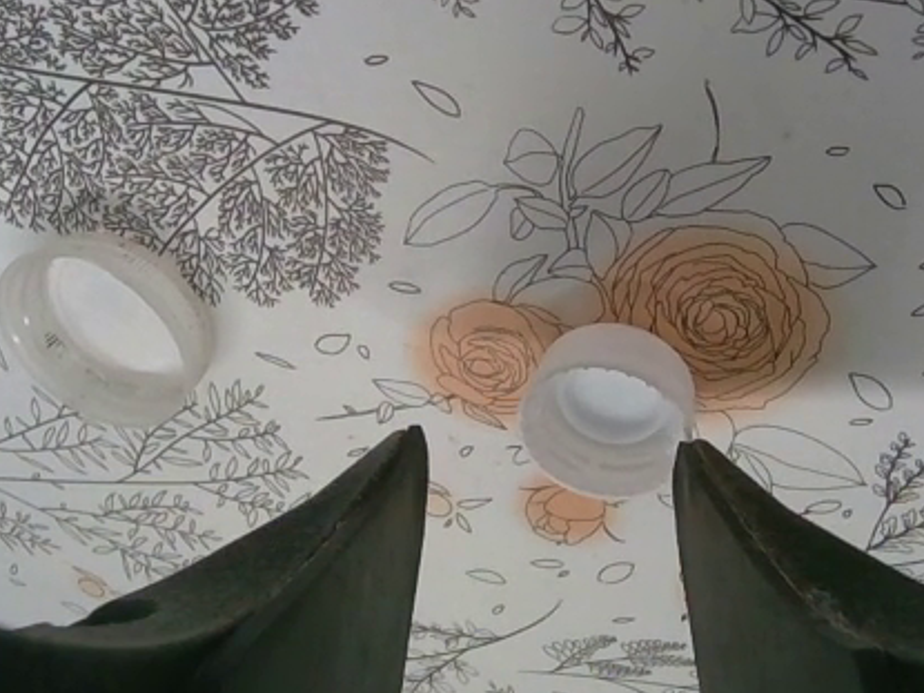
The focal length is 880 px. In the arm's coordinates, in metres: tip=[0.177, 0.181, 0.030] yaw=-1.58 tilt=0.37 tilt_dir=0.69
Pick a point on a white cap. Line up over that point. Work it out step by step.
White cap: at (606, 411)
Where the gripper would land: (562, 418)
Offset right in the picture ≈ 0.007 m
Offset up in the picture ≈ 0.000 m
Picture right, in the arm's axes = (cos(yaw), sin(yaw)) = (cos(-1.58), sin(-1.58)) = (-0.009, -1.000)
Picture up, in the arm's axes = (-sin(yaw), cos(yaw)) = (1.000, -0.009)
Move = offset right × picture right + offset up × picture up = 0.007 × (-0.009, -1.000) + 0.000 × (1.000, -0.009) = (0.000, -0.007) m
New position = tip + move = (0.177, 0.181) + (0.000, -0.007) = (0.177, 0.174) m
Length of the move = √(0.000² + (-0.007)²) = 0.007 m
Lined up before moving (within 0.02 m)? 0.007 < 0.02, so yes
